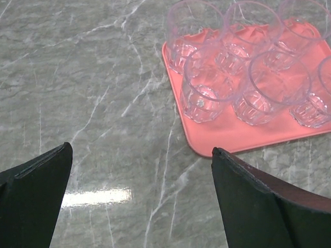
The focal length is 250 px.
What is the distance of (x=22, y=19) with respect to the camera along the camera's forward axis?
436 mm

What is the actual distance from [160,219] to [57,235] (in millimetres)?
134

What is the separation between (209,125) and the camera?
39.3 centimetres

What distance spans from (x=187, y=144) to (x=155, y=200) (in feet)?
0.31

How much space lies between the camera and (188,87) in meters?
0.36

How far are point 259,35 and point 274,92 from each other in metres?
0.12

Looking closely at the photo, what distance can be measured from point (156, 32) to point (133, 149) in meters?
0.23

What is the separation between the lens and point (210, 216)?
0.34m

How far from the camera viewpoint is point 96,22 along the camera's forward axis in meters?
0.45

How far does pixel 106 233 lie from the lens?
12.60 inches

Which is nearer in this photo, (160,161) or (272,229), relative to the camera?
(272,229)

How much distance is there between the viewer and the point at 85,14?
17.94 inches

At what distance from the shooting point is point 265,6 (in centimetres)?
50.7

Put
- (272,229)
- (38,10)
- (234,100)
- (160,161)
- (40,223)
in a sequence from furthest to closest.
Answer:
1. (38,10)
2. (234,100)
3. (160,161)
4. (40,223)
5. (272,229)

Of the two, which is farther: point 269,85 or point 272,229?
point 269,85

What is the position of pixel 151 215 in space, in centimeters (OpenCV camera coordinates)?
(-1.9, 12.2, 33.5)

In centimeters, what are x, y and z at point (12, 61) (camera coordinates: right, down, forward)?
(-25.6, -10.4, 40.0)

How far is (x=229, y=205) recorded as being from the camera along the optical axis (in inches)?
4.66

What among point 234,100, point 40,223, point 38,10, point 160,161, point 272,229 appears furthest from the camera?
point 38,10

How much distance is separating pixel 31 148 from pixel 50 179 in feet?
0.89

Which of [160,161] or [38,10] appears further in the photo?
[38,10]

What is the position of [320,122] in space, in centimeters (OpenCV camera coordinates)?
(25.0, -0.2, 41.7)

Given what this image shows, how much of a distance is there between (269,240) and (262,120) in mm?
349
